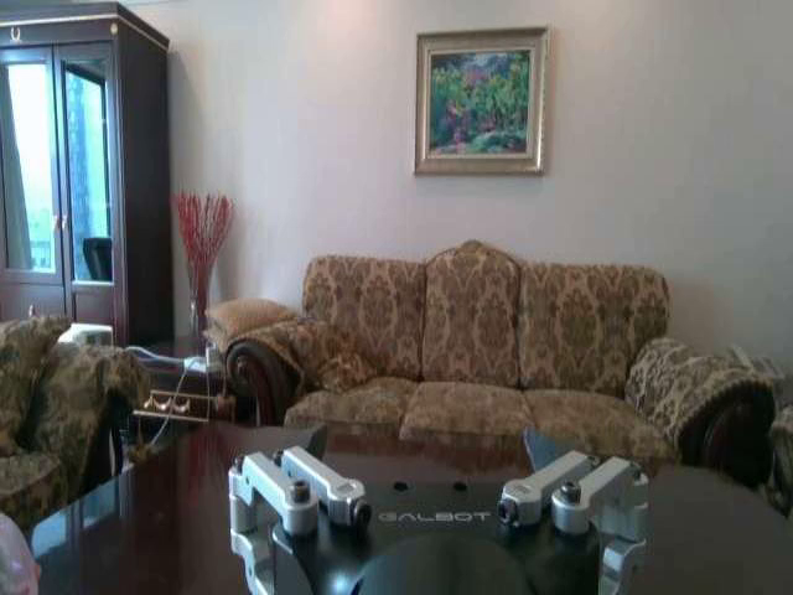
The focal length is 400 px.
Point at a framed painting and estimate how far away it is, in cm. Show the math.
Pixel: (480, 81)
Endpoints: (416, 101), (544, 101)
Apparent size = 544 - 416 = 128 px
Physical size: about 78.2 cm
Distance = focal length * physical size / apparent size = 400 * 78.2 / 128 = 244.4 cm
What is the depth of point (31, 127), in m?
2.67
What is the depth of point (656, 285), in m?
2.10
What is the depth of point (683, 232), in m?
2.35
